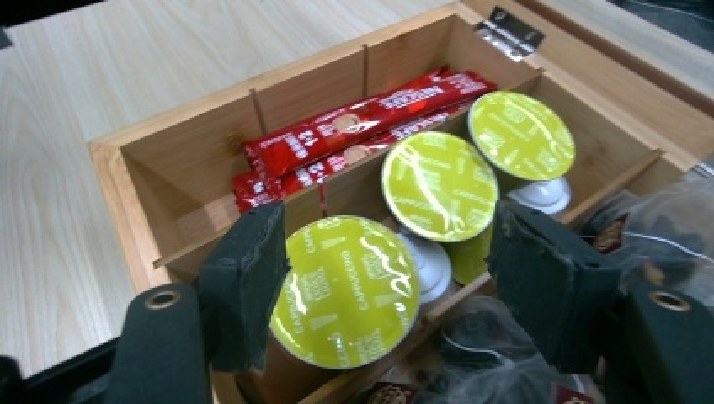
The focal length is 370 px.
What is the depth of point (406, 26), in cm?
22.0
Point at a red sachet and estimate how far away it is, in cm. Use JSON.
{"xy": [282, 152], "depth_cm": 19.0}
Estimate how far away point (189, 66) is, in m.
0.316
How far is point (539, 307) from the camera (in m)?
0.072
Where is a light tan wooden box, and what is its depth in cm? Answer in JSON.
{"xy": [639, 118], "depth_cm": 17.7}
